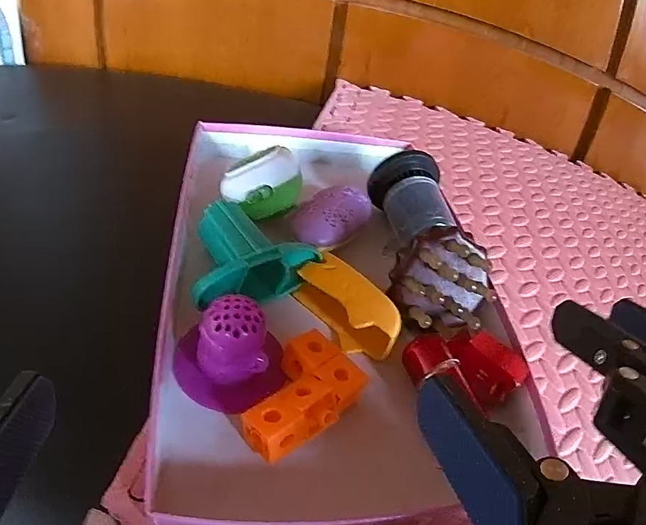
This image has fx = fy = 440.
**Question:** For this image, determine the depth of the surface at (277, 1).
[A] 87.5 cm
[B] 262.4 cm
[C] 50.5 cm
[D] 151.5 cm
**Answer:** C

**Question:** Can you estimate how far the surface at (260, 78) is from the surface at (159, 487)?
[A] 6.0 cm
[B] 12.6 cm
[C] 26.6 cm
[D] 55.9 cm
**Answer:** D

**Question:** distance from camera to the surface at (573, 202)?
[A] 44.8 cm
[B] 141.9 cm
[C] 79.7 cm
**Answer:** A

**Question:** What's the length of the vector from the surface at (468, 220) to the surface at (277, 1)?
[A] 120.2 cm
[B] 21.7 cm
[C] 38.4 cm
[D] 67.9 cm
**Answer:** C

